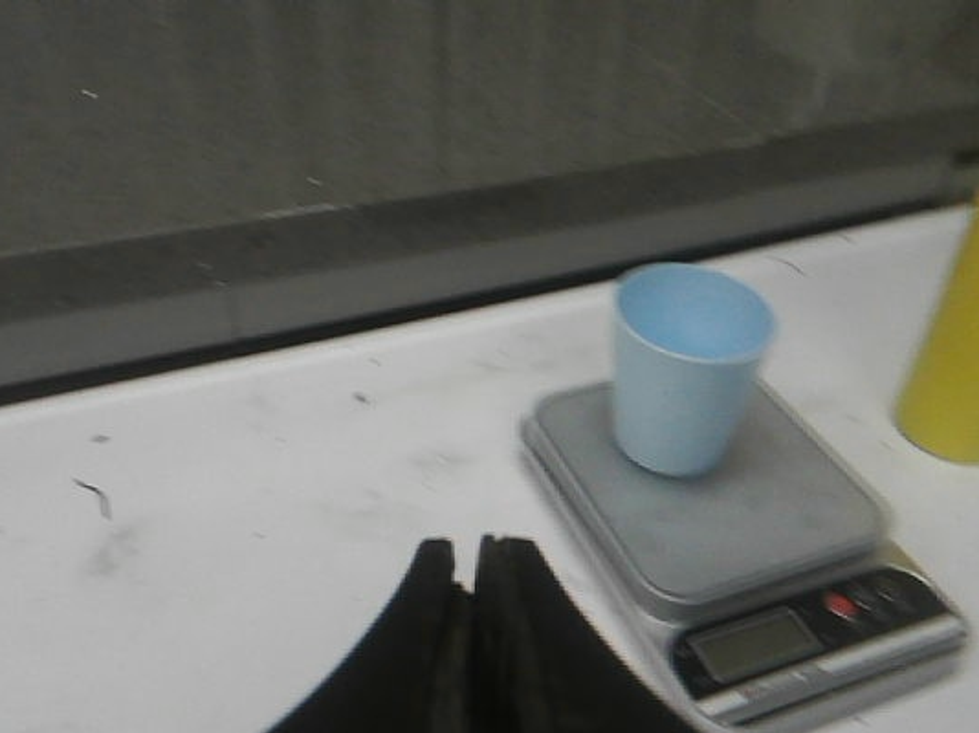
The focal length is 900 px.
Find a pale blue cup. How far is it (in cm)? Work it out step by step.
Pixel: (693, 330)
Edges: (690, 476), (696, 267)
Span in pixels = sqrt((696 - 690)^2 + (476 - 267)^2) = 209 px
Real span: about 10.3 cm
Distance = focal length * real span / span in pixels = 900 * 10.3 / 209 = 44.4 cm
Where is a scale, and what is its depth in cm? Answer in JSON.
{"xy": [770, 590], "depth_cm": 41.5}
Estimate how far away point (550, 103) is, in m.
0.589
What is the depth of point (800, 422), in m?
0.490
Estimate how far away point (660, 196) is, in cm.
62.3
